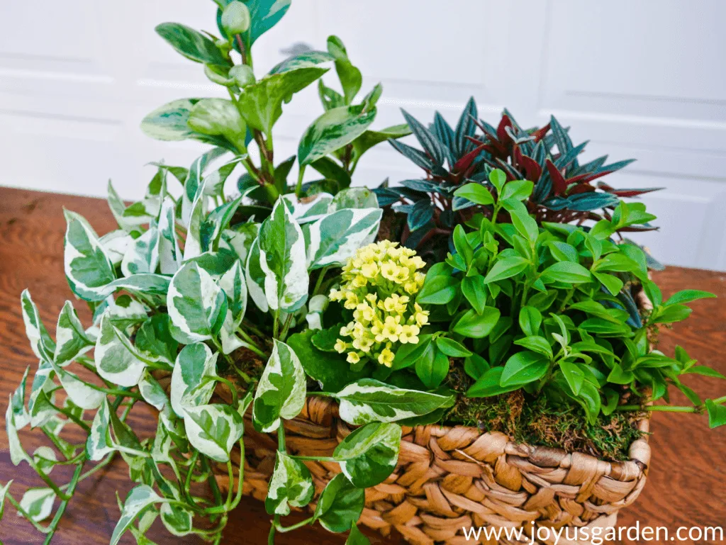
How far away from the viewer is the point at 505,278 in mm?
482

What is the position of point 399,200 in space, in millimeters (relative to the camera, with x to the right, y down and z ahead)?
(43, -84, 682)

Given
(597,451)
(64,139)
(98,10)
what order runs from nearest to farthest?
(597,451) < (98,10) < (64,139)

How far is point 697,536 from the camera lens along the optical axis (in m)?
0.55

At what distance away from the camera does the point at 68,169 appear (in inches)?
98.1

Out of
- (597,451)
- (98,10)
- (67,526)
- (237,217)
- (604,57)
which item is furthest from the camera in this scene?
(98,10)

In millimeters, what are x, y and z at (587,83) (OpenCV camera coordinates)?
(660, -557, 1706)

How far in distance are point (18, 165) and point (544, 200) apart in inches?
105

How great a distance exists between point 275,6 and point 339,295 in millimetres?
291

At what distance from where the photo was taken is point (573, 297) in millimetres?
547

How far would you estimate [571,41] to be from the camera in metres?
1.64

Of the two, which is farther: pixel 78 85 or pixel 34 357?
pixel 78 85

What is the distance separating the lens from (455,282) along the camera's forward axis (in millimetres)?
508

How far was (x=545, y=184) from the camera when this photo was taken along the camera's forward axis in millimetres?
606

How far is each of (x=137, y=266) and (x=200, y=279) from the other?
5.0 inches

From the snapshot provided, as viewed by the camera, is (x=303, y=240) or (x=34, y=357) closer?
(x=303, y=240)

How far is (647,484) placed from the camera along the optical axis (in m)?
0.60

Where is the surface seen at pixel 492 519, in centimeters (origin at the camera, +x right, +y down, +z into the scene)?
(11, 21, 50)

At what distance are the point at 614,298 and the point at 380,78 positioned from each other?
1.45 m

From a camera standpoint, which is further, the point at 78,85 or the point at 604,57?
the point at 78,85

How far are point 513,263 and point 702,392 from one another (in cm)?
38

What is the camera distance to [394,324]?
1.51 ft

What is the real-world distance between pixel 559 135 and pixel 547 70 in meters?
1.17
